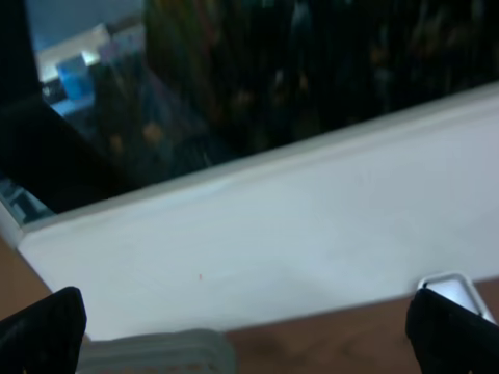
How far is the fingertip position from the grey basket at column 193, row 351? 38.0 cm
